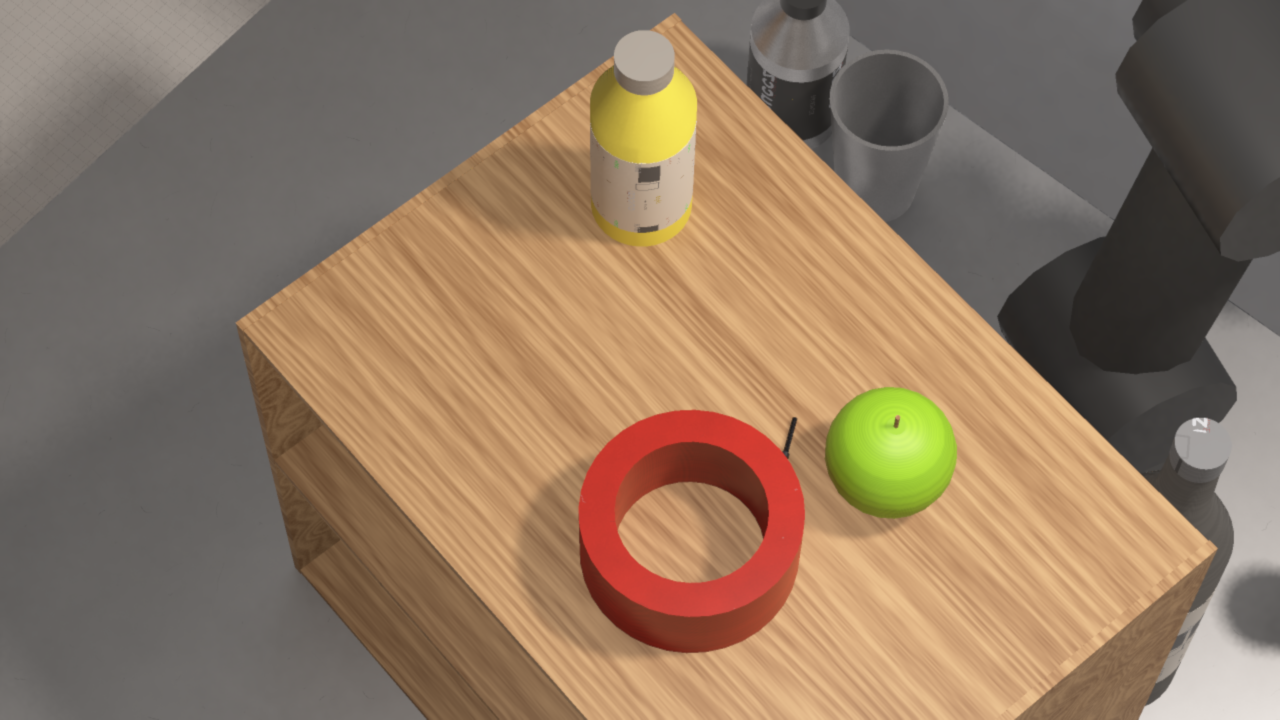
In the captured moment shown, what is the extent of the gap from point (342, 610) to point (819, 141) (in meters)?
0.457

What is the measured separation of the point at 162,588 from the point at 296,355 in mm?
346

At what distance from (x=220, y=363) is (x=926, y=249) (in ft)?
1.538

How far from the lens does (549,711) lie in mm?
1616

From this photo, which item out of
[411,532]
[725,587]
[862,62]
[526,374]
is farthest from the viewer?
[862,62]

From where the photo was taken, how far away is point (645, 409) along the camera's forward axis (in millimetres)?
1522

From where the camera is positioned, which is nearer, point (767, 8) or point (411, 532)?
point (411, 532)

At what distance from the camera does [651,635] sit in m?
1.449

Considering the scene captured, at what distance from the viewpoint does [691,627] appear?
1431 millimetres

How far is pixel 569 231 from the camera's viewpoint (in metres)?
1.570

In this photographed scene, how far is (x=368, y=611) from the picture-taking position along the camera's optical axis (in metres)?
1.814

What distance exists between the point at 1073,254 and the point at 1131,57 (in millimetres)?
211

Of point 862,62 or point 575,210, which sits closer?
point 575,210

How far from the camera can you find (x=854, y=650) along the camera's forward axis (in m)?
1.462

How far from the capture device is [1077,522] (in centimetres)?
149.5

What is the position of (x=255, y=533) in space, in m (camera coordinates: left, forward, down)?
(0.241, 1.844, 0.109)

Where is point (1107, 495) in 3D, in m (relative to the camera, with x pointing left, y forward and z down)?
(-0.239, 1.502, 0.069)
